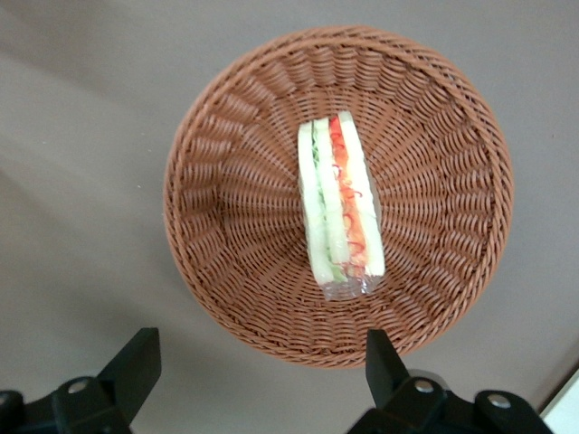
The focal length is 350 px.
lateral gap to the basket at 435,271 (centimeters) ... 15 to the right
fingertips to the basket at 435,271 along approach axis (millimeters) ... 166
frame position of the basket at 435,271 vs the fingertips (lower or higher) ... higher
